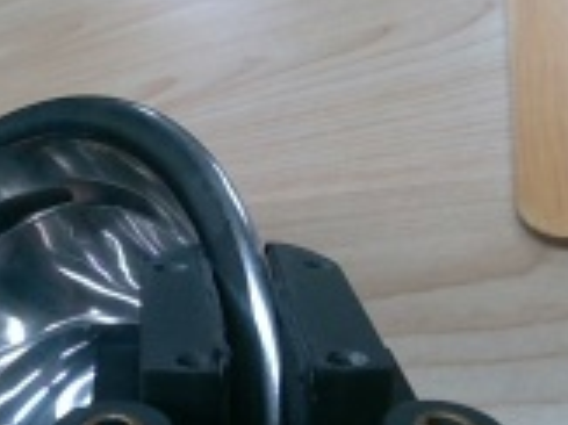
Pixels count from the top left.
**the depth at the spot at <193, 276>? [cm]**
I'd say 10 centimeters.

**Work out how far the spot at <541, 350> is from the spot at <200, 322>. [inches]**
Roughly 4 inches in a straight line.

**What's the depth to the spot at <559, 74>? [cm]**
Somewhere near 22 centimeters.

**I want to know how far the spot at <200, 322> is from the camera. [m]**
It's 0.09 meters away.

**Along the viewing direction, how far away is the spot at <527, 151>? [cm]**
That's 21 centimeters.

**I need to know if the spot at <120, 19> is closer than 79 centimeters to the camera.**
yes

